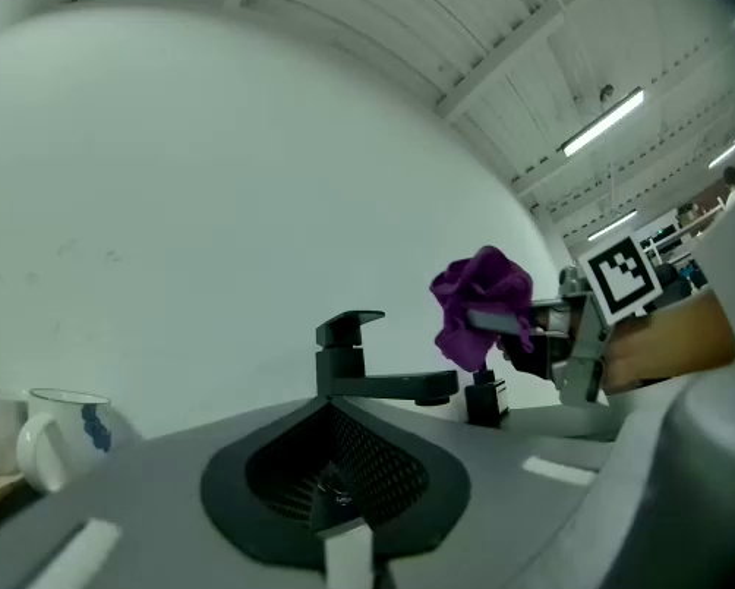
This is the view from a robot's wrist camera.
<question>How far is the bunched purple cloth at pixel <480, 305> from where the picture was taken?
(A) 22.8 centimeters
(B) 13.0 centimeters
(C) 7.3 centimeters
(D) 4.2 centimeters</question>
<answer>A</answer>
<question>If you measured from the camera, would the small black valve at pixel <486, 396> or the black faucet at pixel <352, 358> be closer?
(A) the black faucet
(B) the small black valve</question>
<answer>A</answer>
<question>What depth would a depth sensor at the camera report for the surface at <324, 358>?
(A) 22.4 centimeters
(B) 41.2 centimeters
(C) 6.6 centimeters
(D) 12.2 centimeters</question>
<answer>A</answer>
